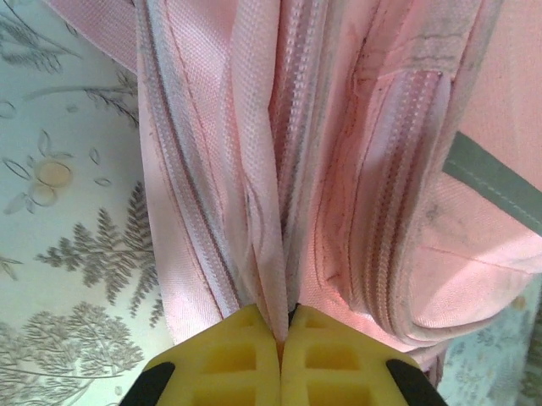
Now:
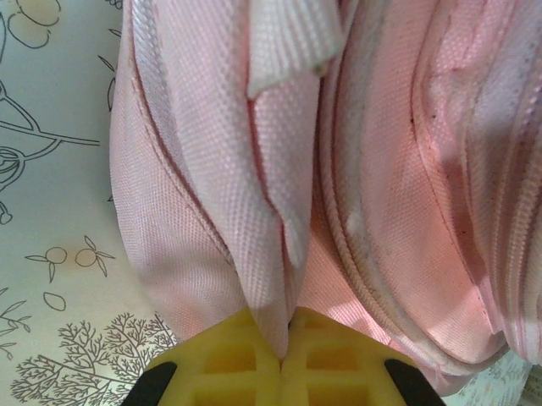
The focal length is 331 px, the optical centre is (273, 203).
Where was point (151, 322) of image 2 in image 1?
[71, 318]
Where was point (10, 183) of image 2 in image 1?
out of view
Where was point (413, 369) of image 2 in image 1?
on the gripper
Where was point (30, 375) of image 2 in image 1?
out of view
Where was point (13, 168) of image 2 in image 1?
out of view
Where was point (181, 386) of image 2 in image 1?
on the gripper
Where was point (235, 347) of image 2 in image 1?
moved
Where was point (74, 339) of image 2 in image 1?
out of view
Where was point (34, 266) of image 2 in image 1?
out of view
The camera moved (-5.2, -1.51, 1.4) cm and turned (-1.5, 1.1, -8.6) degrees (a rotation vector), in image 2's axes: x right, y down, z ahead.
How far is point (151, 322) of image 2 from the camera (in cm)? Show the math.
Same point in image 1: (71, 318)
Lens distortion: small
Without the rotation = (71, 318) rotated by (1.5, -1.1, 8.6) degrees = (49, 278)
Shift in x = 49 − 151 = -102 px
Pixels from centre = 49 − 273 = -224 px
Depth = (focal length × move right − pixels from centre × move ahead) / shift = (331 × (-5.2) − (-224) × 1.4) / (-102) = (-1721.2 − (-313.6)) / (-102) = -1407.6 / (-102) = 13.8 cm
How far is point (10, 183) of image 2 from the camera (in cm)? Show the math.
Same point in image 1: out of view, so can't triangulate
Depth ≈ 10.0 cm
